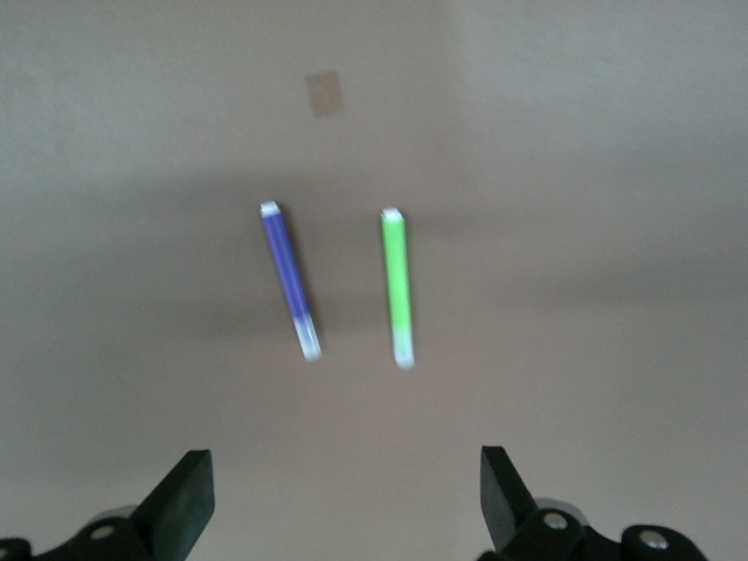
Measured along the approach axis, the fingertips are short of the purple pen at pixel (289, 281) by 20.9 cm.
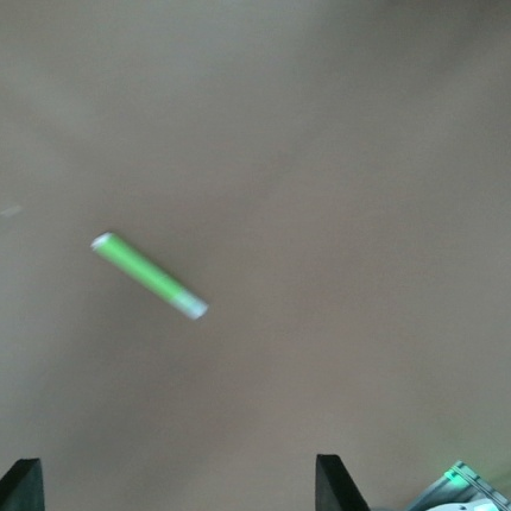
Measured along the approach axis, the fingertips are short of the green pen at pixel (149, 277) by 31.8 cm.
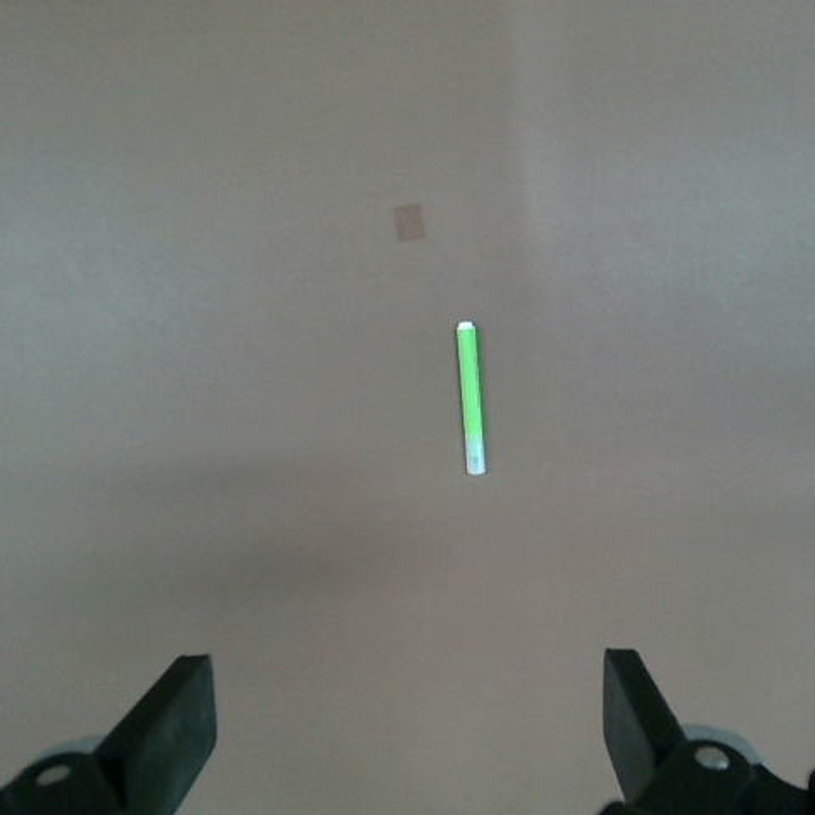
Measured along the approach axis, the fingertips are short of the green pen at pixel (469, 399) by 41.4 cm.
